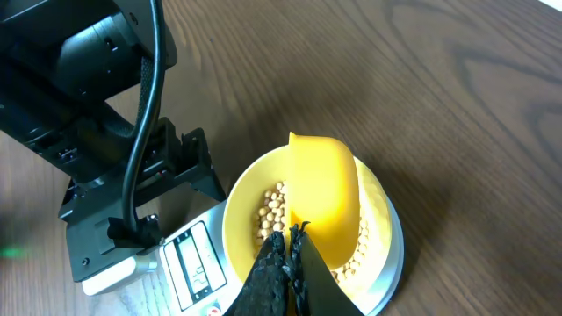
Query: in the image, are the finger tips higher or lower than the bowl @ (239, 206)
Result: Lower
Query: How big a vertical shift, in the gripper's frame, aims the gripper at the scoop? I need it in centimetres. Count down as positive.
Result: -1.4
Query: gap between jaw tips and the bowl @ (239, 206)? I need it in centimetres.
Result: 13.6
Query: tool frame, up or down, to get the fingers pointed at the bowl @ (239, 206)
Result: down
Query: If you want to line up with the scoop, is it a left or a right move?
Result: right
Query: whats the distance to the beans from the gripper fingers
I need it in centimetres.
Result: 14.8
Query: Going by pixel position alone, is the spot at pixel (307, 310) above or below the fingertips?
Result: Below
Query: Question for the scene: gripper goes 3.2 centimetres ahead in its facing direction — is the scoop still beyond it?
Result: No
